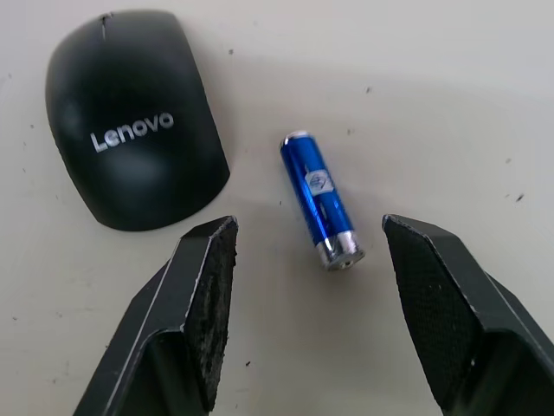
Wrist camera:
The estimated depth of the blue battery at 319,202 from the camera is 11.1cm.
Of the point at 191,295 and the point at 190,189, the lower depth value goes to the point at 191,295.
From the lens, the point at 205,374 is about 6.4cm away.
Between the point at 303,283 and the point at 209,283, the one lying at greater depth is the point at 303,283.
The z-distance from the camera to the point at 292,145 is 12.1cm.
The point at 368,247 sits 11.0cm from the camera.
